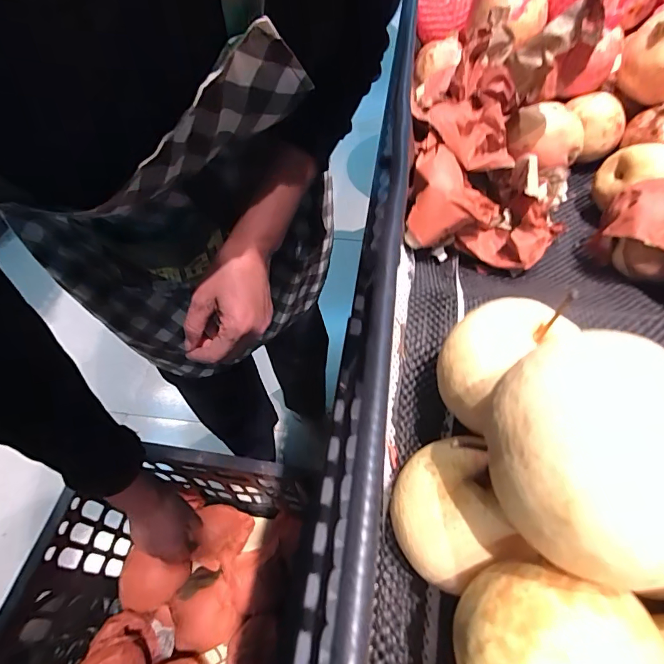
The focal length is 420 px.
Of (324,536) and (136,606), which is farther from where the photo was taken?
(136,606)

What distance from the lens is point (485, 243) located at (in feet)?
1.28

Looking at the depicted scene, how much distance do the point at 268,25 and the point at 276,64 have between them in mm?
33

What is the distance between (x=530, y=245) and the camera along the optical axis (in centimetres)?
35.6

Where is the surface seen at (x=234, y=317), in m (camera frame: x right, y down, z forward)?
(-0.084, -0.013, 0.376)

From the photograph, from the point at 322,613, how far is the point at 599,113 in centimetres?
54.7

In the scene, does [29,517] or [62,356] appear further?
[29,517]

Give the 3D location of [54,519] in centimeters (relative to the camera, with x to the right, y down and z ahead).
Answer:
(-34.0, 23.2, 54.6)

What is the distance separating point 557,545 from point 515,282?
10.94 inches

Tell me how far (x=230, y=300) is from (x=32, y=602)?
455 mm

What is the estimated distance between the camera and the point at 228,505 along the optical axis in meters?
0.71

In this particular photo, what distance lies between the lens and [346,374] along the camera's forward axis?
0.31 meters

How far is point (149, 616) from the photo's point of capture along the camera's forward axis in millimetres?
638

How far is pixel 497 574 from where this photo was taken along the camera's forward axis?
181 mm

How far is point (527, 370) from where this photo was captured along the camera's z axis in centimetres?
16.6

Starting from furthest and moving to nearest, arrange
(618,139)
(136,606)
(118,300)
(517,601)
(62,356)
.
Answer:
(136,606)
(118,300)
(618,139)
(62,356)
(517,601)

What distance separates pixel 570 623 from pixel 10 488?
53.03 inches

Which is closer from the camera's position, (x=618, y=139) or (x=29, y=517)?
(x=618, y=139)

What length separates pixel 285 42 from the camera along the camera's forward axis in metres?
0.24

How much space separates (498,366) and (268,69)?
0.23 m

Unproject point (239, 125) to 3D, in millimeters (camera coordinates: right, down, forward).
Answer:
(-62, -142, 291)

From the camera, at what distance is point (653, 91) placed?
16.05 inches

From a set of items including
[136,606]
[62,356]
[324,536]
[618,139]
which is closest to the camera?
[324,536]
